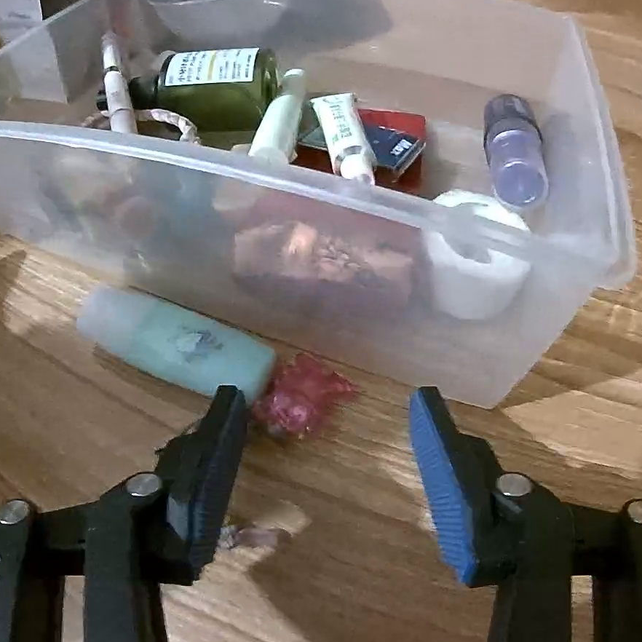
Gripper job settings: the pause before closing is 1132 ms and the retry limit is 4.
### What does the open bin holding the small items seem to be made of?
It seems to be made of translucent plastic.

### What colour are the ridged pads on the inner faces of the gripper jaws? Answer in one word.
Blue

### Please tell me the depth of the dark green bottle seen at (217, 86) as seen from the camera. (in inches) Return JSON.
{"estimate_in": 7.2}

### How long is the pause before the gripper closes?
The pause before closing is 1132 ms.

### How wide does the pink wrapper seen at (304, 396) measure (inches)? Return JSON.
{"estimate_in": 1.1}

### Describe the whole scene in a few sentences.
An open bin holding bottles, tubes and other small items sits on a wood-grain surface. A bottle and a small crumpled item lie in front of it. The two jaws of a gripper reach in from the bottom of the view.

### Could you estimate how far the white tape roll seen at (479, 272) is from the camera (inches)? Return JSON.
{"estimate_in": 3.3}

